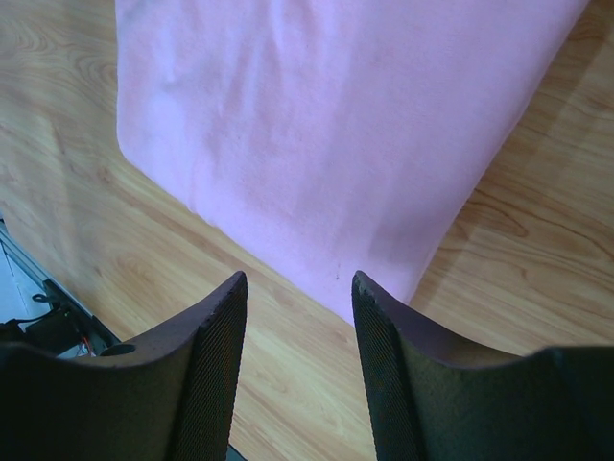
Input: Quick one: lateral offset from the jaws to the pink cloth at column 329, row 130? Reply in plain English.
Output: About 1.3 cm to the right, I think.
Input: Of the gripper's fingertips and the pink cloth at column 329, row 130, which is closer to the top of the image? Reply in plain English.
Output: The pink cloth at column 329, row 130 is closer to the top edge than the gripper's fingertips.
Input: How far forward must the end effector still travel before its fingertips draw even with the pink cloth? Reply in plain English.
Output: 5.5 cm more.
